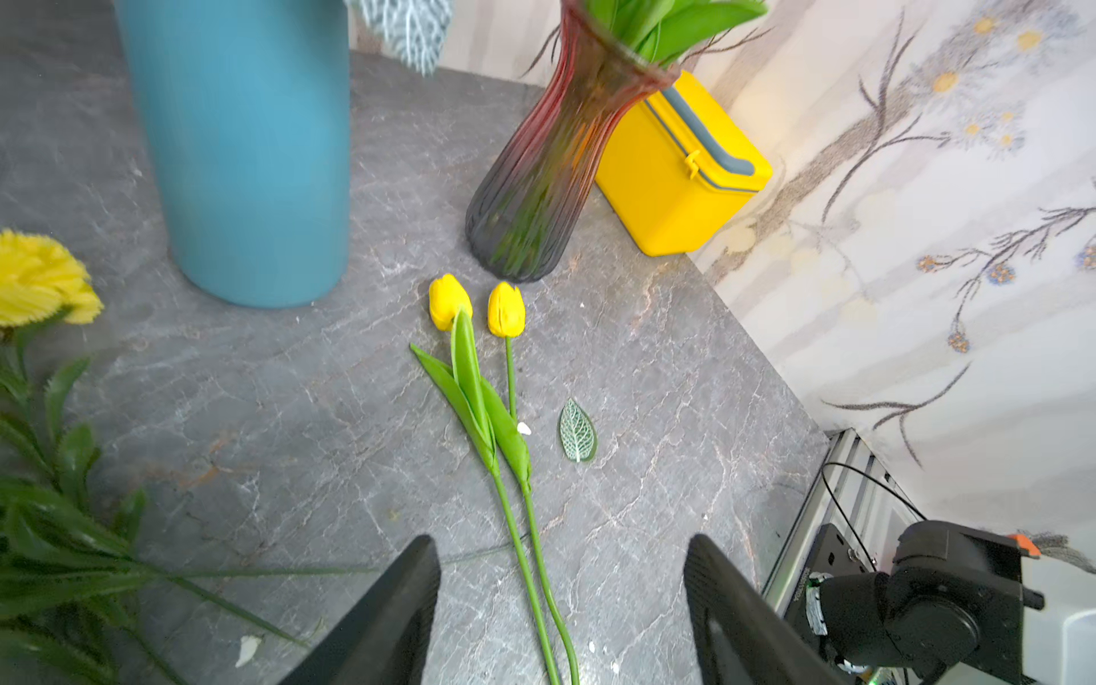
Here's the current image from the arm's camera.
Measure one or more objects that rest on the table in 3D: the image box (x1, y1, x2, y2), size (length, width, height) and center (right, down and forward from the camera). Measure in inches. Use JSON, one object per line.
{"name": "green leaf", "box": [451, 310, 493, 445], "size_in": [3.3, 0.6, 1.7], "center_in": [-2.3, 1.1, 11.2]}
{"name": "green leaf", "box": [410, 344, 498, 473], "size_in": [4.0, 0.4, 0.7], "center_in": [-2.7, 1.7, 11.2]}
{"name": "yellow artificial flower", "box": [487, 282, 526, 338], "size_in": [1.5, 1.1, 1.3], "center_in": [-1.6, -0.9, 13.3]}

